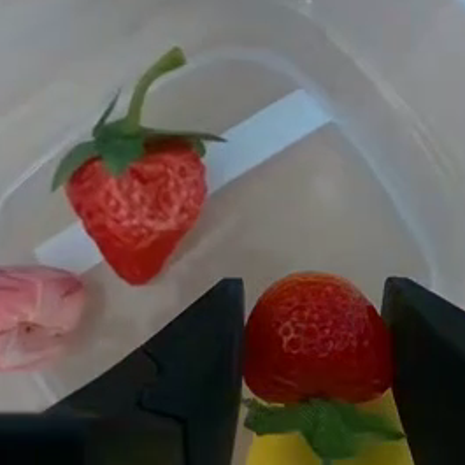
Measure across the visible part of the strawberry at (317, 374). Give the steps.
Actual span ≈ 2.9 cm
Opposite edges: (258, 303), (370, 439)
Span in pixels = √((370 − 258)² + (439 − 303)²) = 176 px
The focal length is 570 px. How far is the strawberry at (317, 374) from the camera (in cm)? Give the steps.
Depth = focal length × actual span ÷ span in pixels = 570 × 2.9 ÷ 176 = 9.4 cm
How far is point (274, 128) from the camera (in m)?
0.16
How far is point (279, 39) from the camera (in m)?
0.17
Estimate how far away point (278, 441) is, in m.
0.10
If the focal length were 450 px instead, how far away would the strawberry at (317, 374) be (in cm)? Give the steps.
Depth = focal length × actual span ÷ span in pixels = 450 × 2.9 ÷ 176 = 7.4 cm
